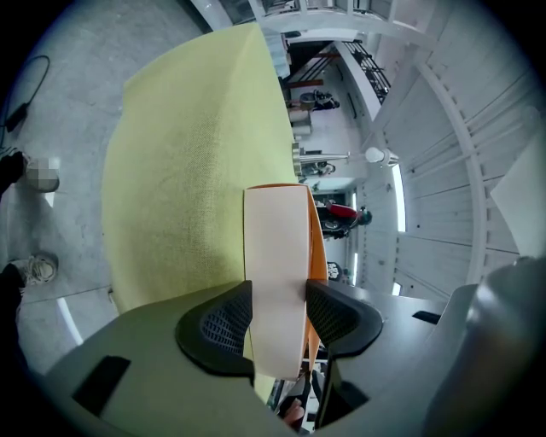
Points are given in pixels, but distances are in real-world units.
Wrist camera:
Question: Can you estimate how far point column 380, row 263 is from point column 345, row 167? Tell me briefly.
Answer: I'd say 3.18 meters.

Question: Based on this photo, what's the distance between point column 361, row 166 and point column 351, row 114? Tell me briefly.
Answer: 2.01 meters or so.

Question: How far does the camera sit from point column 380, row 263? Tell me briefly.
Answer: 3.00 meters.

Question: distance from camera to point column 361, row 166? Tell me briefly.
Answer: That's 3.70 meters.

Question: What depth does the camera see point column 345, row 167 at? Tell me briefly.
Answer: The depth is 3.84 meters.

